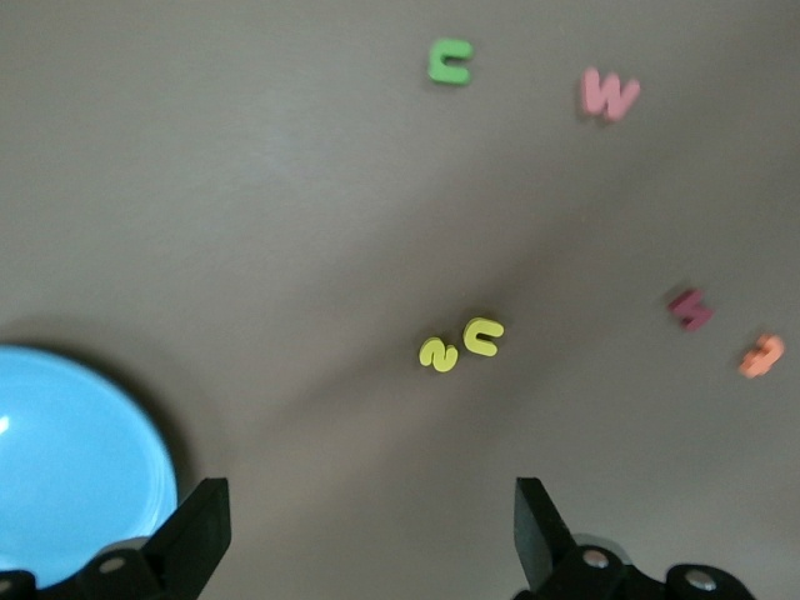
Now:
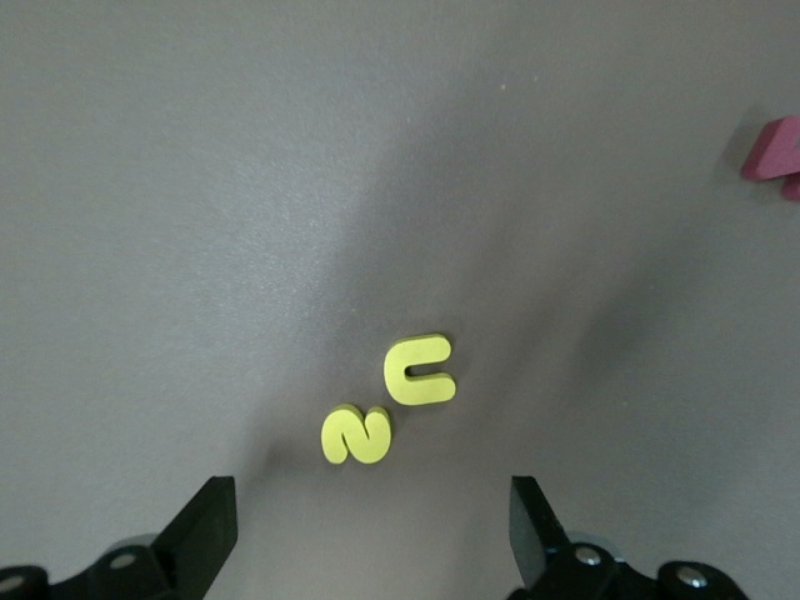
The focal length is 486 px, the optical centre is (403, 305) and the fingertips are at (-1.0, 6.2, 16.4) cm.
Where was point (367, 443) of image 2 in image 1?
[443, 361]
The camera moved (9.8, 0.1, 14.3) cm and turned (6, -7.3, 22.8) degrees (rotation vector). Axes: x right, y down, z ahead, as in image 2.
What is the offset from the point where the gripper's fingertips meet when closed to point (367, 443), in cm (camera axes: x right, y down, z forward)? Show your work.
Match in image 1: (443, 361)
Lens distortion: small
Corrected for the turn = (443, 361) rotated by (-6, 7.3, -22.8) degrees = (536, 381)
Disparity in x = 536 - 367 = 169 px
Pixels from centre = 536 - 403 = 133 px
Depth = (focal length × move right - pixels from centre × move ahead) / disparity = (486 × 9.8 - 133 × 14.3) / 169 = (4762.8 - 1901.9) / 169 = 2860.9 / 169 = 16.9 cm
Right of the camera = (x - centre x) × depth / focal length = (367 - 403) × 16.9 / 486 = -1.3 cm
Down from the camera = (y - centre y) × depth / focal length = (443 - 305) × 16.9 / 486 = 4.8 cm
From the fingertips = (right, down, depth) - fingertips = (-1.3, 4.8, 16.9) - (-1.0, 6.2, 16.4) = (-0.3, -1.4, 0.5) cm
Would closing now pinch that exact spot? maybe
